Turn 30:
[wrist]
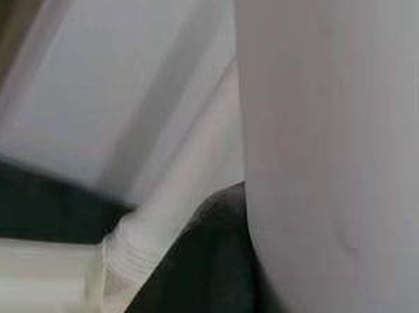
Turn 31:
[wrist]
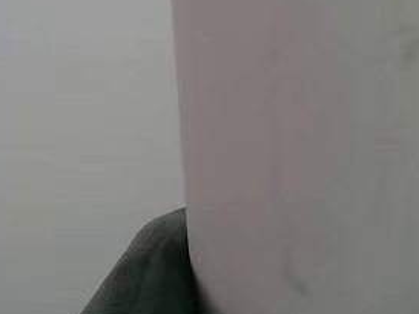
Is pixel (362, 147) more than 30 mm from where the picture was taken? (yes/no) Yes.
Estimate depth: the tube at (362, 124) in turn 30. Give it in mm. 60 mm.
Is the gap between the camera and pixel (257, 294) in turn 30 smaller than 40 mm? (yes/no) No.
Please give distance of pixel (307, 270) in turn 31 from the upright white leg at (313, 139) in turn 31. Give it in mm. 13 mm.
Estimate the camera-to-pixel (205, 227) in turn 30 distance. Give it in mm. 74 mm.
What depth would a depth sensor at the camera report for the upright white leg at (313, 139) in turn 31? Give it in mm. 61 mm.
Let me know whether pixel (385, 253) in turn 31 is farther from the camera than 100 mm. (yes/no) No.
